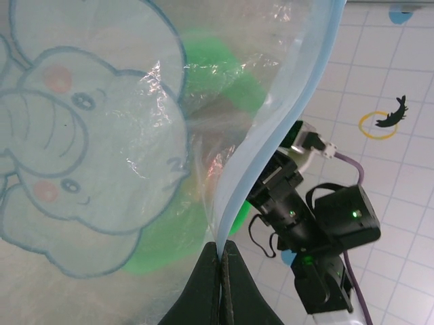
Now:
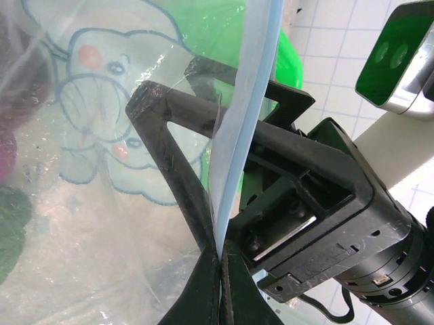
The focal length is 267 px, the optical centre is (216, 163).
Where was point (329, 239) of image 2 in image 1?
moved
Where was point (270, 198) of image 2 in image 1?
moved
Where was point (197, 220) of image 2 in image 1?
moved
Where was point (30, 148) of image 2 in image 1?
out of view
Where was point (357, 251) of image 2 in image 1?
moved
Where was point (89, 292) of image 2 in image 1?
out of view
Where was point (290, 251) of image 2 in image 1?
moved
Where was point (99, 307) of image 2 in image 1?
out of view
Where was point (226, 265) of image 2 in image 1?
on the gripper
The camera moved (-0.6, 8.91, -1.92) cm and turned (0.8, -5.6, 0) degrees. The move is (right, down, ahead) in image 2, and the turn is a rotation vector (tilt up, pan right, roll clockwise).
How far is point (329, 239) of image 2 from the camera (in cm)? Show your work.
Match in image 1: it moved, so can't triangulate
Depth by eye ≈ 10.1 cm
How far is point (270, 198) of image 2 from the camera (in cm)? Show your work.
Match in image 1: it moved, so can't triangulate
Depth by eye ≈ 11.2 cm
